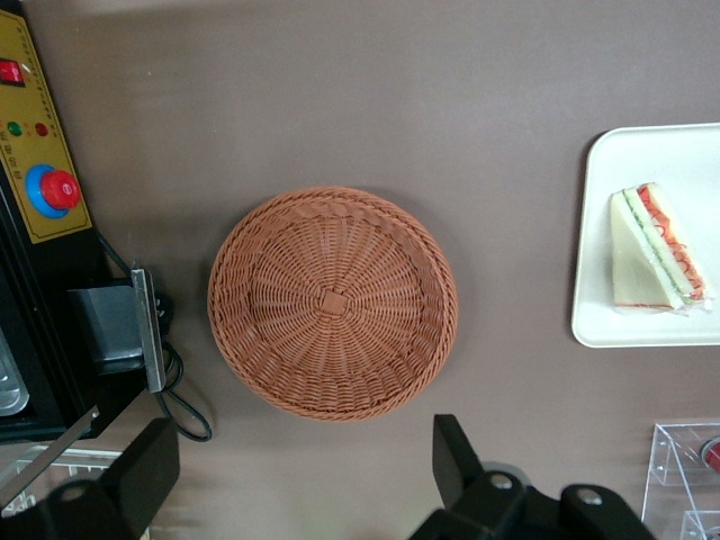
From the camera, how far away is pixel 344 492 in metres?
0.66

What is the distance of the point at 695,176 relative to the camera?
1.613ft

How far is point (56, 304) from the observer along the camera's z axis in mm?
473

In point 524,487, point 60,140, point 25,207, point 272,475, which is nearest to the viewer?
point 524,487

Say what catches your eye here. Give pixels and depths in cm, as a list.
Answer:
- red button (44, 186): 46.1 cm
- round reddish-brown wicker basket (332, 303): 55.2 cm
- sandwich (653, 248): 45.9 cm
- cream tray (640, 168): 49.2 cm

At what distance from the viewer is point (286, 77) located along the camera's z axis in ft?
1.60

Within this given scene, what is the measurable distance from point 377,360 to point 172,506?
42.8 cm

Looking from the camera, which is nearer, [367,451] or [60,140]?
[60,140]

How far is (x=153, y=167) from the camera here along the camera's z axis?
52.5 cm

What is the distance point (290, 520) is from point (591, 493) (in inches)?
27.39

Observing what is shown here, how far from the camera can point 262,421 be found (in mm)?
629

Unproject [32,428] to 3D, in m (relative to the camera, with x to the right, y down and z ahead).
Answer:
(-0.374, 0.172, 0.491)

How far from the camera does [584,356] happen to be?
1.867 ft

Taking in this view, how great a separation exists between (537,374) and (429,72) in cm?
40.2

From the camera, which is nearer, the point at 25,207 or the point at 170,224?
the point at 25,207

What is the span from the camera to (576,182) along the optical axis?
1.653 feet

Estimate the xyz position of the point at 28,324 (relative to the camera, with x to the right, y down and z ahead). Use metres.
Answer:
(-0.341, 0.050, 0.443)

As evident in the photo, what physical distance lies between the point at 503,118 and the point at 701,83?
0.21 metres
